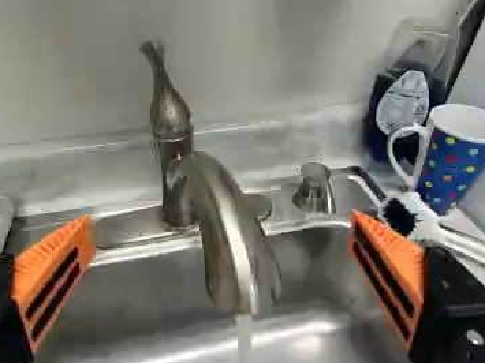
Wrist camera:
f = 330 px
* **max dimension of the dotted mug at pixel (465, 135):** 13 centimetres.
